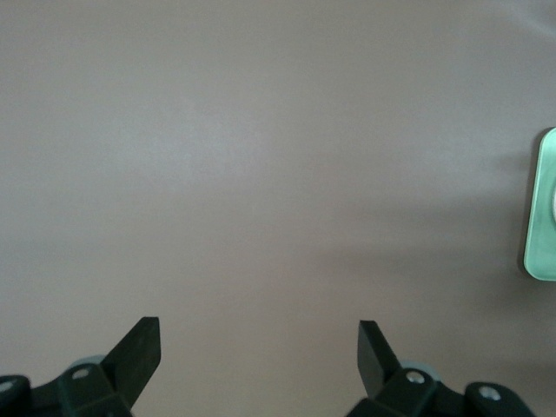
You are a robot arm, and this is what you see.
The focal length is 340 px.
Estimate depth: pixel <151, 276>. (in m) Roughly 0.628 metres from the viewpoint.
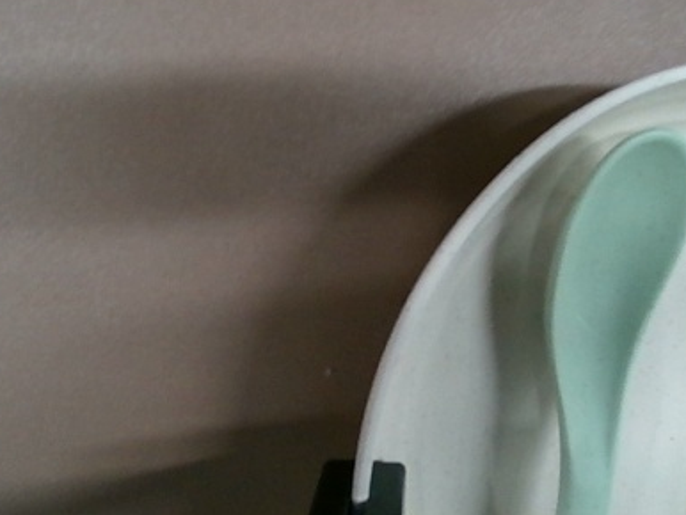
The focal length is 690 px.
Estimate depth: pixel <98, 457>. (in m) Roughly 0.158 metres from the viewpoint.
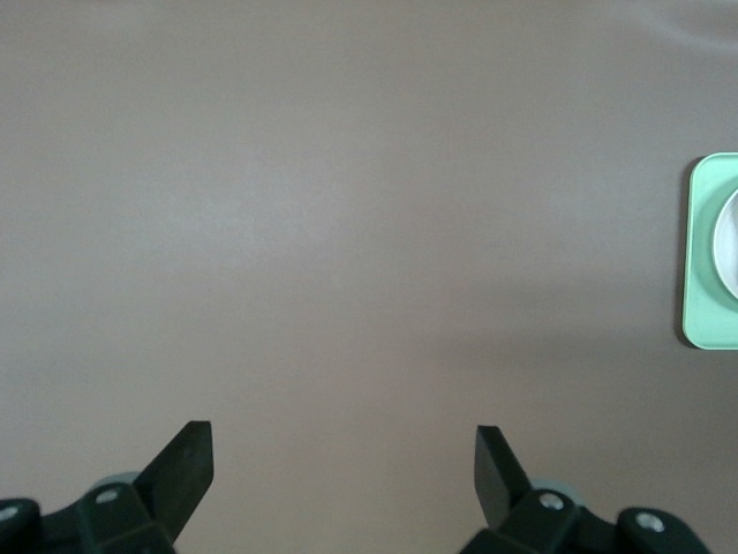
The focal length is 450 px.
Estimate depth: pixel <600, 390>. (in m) Roughly 0.629 metres from the viewpoint.
